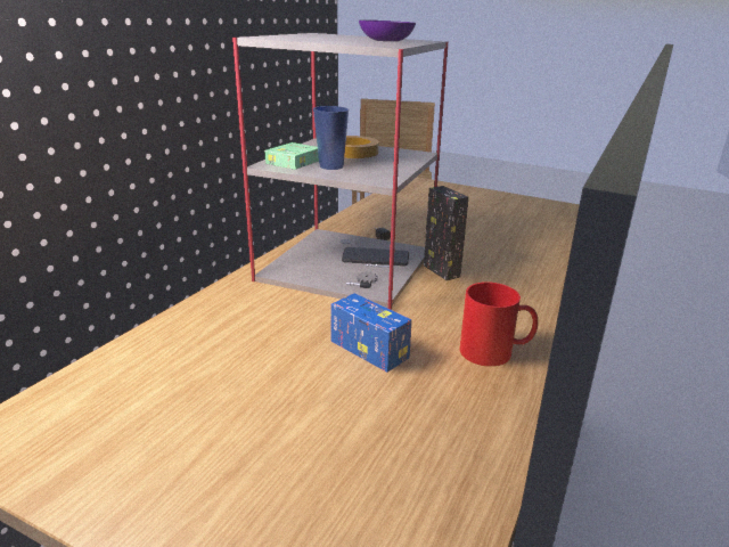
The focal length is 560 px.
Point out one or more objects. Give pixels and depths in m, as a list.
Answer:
- phone (374, 256): 1.266 m
- cup (330, 136): 1.055 m
- box (370, 332): 0.900 m
- bowl (386, 30): 1.024 m

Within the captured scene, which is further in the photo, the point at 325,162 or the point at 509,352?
the point at 325,162

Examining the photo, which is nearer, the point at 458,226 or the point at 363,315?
the point at 363,315

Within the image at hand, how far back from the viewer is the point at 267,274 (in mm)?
1195

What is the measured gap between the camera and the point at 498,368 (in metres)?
0.916

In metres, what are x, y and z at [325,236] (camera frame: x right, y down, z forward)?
(-0.097, -0.092, 1.393)

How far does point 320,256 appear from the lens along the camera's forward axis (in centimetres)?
128.0

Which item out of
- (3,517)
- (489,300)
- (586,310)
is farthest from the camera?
(489,300)

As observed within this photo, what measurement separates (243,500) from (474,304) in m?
0.447

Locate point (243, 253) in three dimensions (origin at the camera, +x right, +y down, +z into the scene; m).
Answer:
(-0.364, -0.060, 1.702)

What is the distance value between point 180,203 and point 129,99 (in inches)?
11.20

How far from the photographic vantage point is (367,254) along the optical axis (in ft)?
4.188

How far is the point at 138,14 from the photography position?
3.956 feet

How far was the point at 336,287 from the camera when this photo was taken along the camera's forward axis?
114.3cm

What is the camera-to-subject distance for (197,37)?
1361 mm

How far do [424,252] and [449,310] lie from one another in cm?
25.8

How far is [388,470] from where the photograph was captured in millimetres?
714

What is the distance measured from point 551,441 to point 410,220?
130.2cm
